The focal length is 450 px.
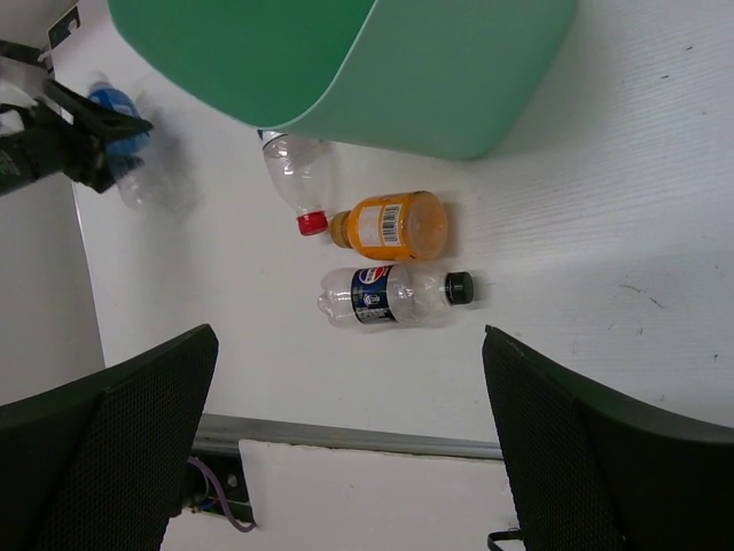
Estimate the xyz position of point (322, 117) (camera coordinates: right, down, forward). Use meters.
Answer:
(-0.020, -0.075, 0.204)

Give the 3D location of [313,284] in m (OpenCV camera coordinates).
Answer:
(-0.065, 0.002, 0.542)

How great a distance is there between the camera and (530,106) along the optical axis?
0.386 meters

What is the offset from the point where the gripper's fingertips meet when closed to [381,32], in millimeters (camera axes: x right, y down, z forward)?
(12, -121, 38)

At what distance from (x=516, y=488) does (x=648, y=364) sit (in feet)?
1.017

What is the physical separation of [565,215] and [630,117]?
0.087m

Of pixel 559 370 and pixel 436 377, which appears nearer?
pixel 559 370

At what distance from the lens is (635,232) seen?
0.354 m

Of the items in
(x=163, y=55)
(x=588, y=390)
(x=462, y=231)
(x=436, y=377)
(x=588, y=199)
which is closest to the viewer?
(x=588, y=390)

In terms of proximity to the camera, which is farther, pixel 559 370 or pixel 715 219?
pixel 715 219

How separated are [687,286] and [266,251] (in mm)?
446

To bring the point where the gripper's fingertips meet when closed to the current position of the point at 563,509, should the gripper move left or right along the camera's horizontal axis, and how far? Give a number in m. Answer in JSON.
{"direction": "right", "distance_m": 0.045}

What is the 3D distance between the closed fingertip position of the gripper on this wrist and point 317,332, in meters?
0.404

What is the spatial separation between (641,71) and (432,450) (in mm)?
394

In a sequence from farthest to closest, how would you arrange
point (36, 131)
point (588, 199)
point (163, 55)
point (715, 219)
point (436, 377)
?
point (36, 131), point (436, 377), point (588, 199), point (715, 219), point (163, 55)

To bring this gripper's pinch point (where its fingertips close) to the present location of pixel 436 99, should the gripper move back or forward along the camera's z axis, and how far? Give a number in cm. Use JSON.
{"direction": "forward", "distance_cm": 11.1}

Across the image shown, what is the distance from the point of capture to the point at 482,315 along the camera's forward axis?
43.2cm

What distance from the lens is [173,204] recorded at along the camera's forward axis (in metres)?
0.673

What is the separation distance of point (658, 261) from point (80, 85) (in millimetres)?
903

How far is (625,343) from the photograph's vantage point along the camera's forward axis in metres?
0.367

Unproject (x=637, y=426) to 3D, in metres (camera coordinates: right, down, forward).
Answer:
(0.041, 0.022, 0.068)

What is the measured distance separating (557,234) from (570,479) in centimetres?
33.7

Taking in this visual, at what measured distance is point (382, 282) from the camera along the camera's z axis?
428 millimetres

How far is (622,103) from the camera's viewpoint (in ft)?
1.147

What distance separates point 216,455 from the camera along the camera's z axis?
2.194 feet

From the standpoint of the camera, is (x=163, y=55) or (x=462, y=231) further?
(x=462, y=231)

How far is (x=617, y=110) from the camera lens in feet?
1.155
